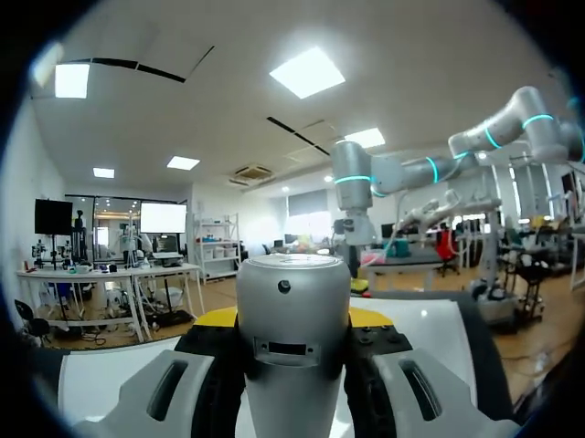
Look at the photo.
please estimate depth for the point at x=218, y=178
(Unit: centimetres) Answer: 455.2 centimetres
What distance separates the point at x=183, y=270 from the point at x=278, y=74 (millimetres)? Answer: 2207 millimetres
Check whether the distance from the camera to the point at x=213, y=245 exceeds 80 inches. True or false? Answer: True
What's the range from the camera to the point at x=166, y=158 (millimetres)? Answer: 2966 millimetres
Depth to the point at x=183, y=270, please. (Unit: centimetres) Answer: 170.1 centimetres
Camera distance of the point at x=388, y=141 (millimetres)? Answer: 3052 millimetres
